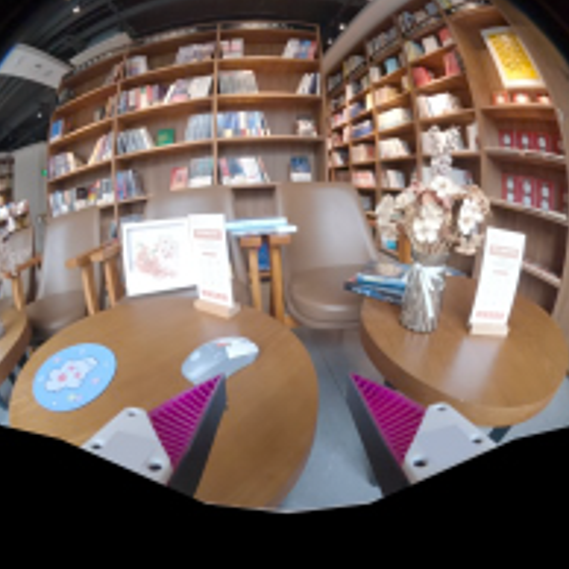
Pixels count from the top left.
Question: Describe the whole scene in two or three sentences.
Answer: Round wooden tables and brown chairs stand in front of tall wooden shelves filled with books. One table holds a computer mouse, a round blue mat, a white-framed picture and an upright card, while another holds a vase of dried-looking flowers, another card and some books or magazines. Two gripper fingers with magenta ridged pads reach in from the bottom.

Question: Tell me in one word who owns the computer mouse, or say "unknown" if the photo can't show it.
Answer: Unknown

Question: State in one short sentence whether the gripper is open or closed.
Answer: The gripper is open.

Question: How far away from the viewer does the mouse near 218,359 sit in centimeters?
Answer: 35 cm.

